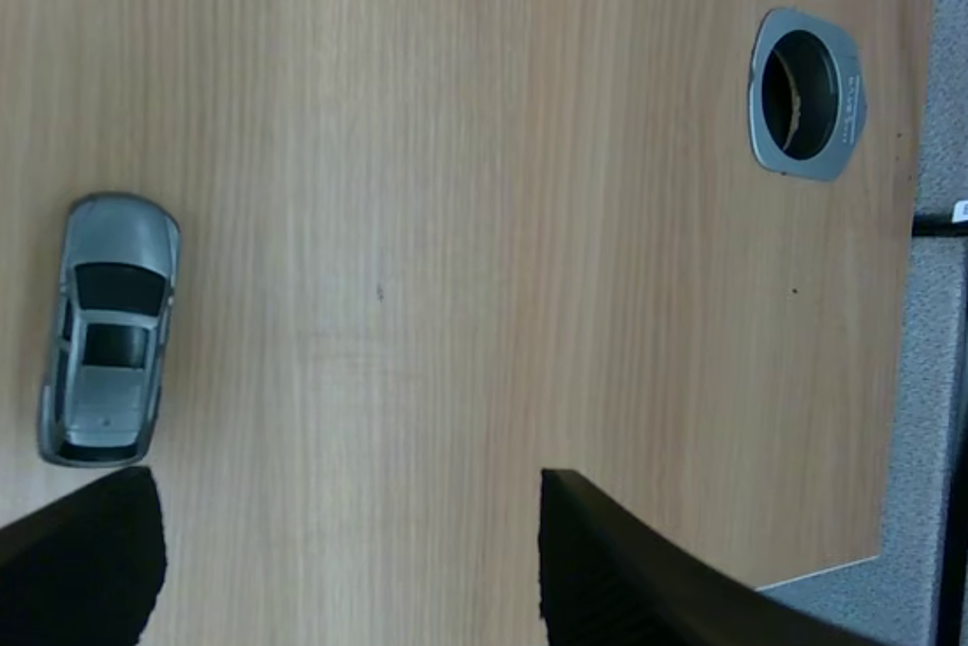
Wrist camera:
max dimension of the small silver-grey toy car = 2.5 in
